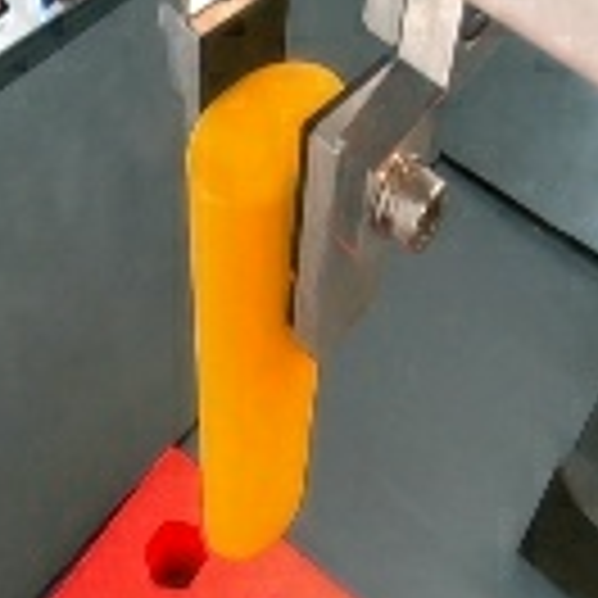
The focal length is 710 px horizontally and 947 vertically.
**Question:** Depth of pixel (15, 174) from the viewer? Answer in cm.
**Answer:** 43.1 centimeters.

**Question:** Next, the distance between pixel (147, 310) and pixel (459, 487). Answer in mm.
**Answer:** 233 millimeters or so.

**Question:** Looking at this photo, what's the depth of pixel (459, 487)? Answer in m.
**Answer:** Around 0.492 meters.

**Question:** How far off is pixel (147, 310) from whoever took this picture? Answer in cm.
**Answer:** Somewhere near 48.0 centimeters.

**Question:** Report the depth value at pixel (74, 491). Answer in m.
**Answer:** The depth is 0.440 meters.

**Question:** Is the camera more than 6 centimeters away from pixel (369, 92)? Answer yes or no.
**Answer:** yes

